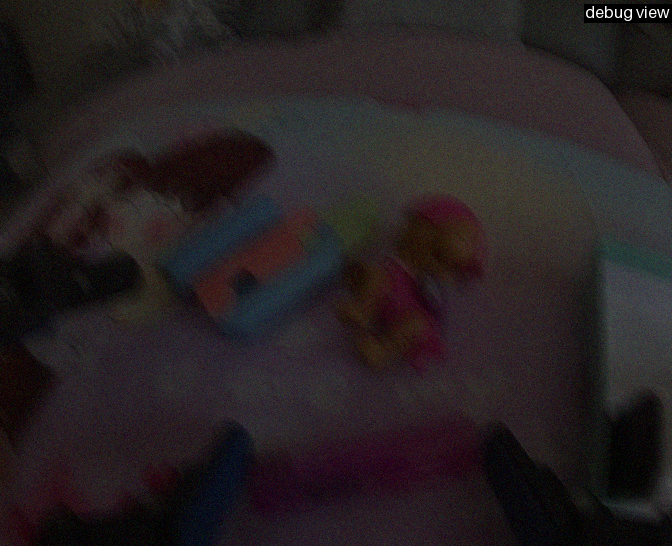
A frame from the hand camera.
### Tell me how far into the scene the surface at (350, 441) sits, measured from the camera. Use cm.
11.8

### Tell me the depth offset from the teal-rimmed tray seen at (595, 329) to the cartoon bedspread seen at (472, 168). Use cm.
10.9

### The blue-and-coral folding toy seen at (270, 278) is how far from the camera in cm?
15.4

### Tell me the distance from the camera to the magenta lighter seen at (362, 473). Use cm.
9.8

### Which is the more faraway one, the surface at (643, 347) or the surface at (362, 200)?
surface at (362, 200)

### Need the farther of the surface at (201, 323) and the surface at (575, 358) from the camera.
surface at (201, 323)

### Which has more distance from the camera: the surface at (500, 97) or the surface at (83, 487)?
surface at (500, 97)

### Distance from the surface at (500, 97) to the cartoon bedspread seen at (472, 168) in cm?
19.9

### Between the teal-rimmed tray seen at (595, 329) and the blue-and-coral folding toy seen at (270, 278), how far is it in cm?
13.7

